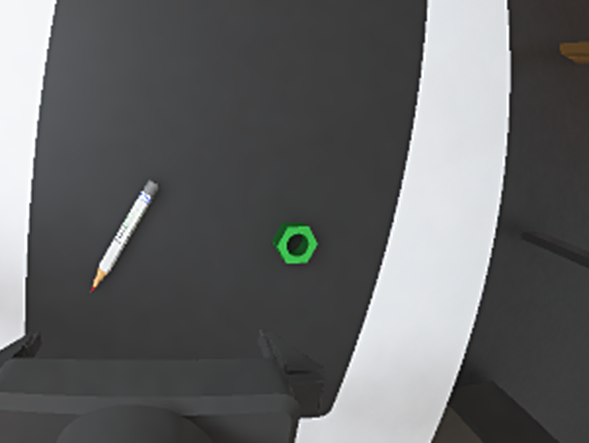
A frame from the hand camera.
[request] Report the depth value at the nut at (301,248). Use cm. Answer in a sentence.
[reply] The nut at (301,248) sits 37.6 cm from the camera.
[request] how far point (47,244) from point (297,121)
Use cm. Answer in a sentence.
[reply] The distance from point (47,244) to point (297,121) is 23.8 cm.
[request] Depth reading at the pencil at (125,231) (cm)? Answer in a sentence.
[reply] The range from the camera to the pencil at (125,231) is 31.8 cm.
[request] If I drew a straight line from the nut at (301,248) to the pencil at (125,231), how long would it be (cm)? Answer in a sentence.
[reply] The segment joining the nut at (301,248) and the pencil at (125,231) has a length of 15.4 cm.
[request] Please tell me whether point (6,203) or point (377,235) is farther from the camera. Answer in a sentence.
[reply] Depth comparison of point (6,203) and point (377,235): the farther is point (377,235).
